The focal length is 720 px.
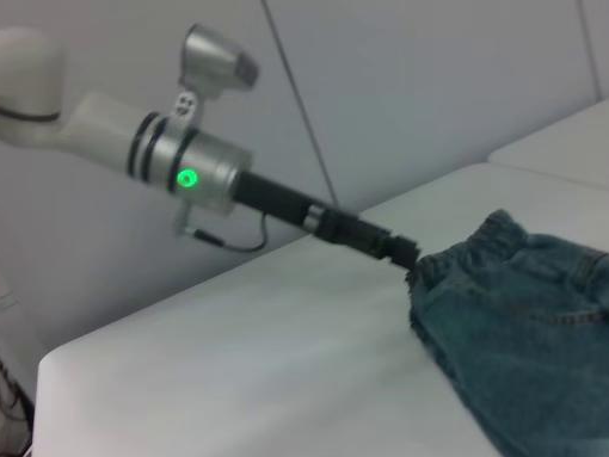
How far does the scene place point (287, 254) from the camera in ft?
2.788

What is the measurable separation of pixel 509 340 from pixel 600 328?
0.059 m

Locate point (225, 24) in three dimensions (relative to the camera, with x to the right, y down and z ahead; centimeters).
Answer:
(-8.5, -22.0, 79.0)

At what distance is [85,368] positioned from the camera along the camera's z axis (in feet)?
2.453

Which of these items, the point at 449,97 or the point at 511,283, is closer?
the point at 511,283

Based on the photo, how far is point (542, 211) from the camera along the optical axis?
71.0 centimetres

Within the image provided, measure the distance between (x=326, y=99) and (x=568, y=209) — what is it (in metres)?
0.303

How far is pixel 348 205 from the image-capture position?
896mm

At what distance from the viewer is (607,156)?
2.574 ft

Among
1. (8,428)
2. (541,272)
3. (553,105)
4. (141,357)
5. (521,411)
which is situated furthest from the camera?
(8,428)

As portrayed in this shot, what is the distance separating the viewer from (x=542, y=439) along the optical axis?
409 millimetres

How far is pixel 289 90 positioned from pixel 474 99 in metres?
0.238

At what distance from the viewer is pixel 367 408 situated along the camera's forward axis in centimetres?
50.2

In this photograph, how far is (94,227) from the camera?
0.819 meters

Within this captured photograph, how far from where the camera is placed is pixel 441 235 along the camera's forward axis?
0.743m

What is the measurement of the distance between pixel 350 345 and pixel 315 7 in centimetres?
40.6

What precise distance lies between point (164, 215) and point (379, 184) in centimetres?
26.5

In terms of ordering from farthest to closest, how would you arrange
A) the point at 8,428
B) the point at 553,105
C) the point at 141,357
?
the point at 8,428 → the point at 553,105 → the point at 141,357

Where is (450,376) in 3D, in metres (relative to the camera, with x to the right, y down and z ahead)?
(0.101, 0.103, 0.499)

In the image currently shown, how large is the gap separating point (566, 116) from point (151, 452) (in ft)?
2.239

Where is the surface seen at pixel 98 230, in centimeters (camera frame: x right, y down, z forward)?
(-23.3, 0.3, 82.1)

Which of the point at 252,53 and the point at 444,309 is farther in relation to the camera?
the point at 252,53

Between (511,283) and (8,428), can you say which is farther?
(8,428)
